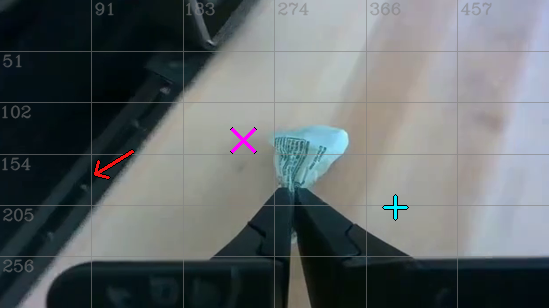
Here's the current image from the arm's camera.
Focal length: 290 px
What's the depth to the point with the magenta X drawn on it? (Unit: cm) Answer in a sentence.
The camera sees the point with the magenta X drawn on it at a depth of 13.0 cm.
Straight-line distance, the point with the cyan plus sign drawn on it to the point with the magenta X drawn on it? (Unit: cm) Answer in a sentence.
The point with the cyan plus sign drawn on it and the point with the magenta X drawn on it sit about 7.1 cm from each other.
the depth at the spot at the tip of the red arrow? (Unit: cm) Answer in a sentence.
The camera depth at the spot at the tip of the red arrow is 12.2 cm.
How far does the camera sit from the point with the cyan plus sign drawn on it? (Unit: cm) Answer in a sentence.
Relative to the camera, the point with the cyan plus sign drawn on it sits at a depth of 12.1 cm.
